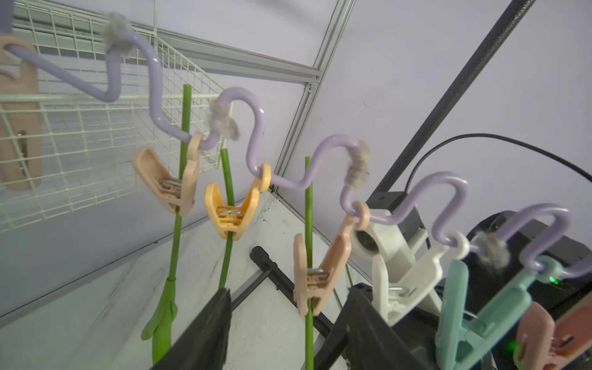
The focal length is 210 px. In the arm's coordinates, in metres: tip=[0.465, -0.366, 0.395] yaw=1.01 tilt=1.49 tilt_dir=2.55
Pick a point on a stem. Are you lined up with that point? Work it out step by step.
Stem: at (309, 334)
Where the gripper would land if lowered vertically: below the picture
Offset right in the picture ≈ 0.026 m
Offset up in the picture ≈ 0.007 m
Picture right, in the arm's axes = (cos(yaw), sin(yaw)) = (cos(1.01), sin(1.01)) = (0.532, 0.847)
Picture up, in the arm's axes = (-sin(yaw), cos(yaw)) = (-0.847, 0.532)
Move = offset right × picture right + offset up × picture up = 0.026 × (0.532, 0.847) + 0.007 × (-0.847, 0.532) = (0.008, 0.026) m
New position = tip + move = (0.465, -0.366) + (0.008, 0.026) = (0.473, -0.340) m
Distance to move = √(0.008² + 0.026²) = 0.027 m
Lined up (within 0.02 m)? 0.027 ≥ 0.02, so no
